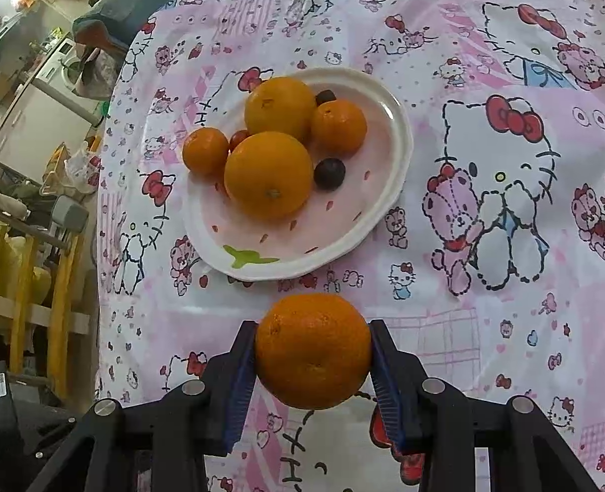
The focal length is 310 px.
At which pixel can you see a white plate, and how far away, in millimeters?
(375,218), 178 millimeters

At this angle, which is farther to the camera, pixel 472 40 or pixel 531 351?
pixel 472 40

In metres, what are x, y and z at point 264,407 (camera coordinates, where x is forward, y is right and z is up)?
(0.191, -0.027, -0.110)

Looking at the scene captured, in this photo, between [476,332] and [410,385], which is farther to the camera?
[476,332]

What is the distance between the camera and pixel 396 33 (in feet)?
0.80

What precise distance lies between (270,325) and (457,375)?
113 mm

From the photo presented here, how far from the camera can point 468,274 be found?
0.16 m

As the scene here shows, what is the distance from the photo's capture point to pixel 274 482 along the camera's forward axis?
0.517 ft

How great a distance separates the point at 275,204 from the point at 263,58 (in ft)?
0.75

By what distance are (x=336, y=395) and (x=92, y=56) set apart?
913 mm

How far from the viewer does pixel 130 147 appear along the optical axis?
0.39 metres

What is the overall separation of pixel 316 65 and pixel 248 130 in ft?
0.35

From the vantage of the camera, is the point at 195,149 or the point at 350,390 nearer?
the point at 350,390

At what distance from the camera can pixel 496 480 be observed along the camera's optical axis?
0.159ft

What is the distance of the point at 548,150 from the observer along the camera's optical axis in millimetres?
142

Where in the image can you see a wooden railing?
(25, 268)

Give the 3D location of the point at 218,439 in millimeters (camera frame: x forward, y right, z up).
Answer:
(61, -20, -46)

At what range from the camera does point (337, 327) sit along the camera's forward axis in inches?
3.86

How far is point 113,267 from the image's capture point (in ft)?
0.97
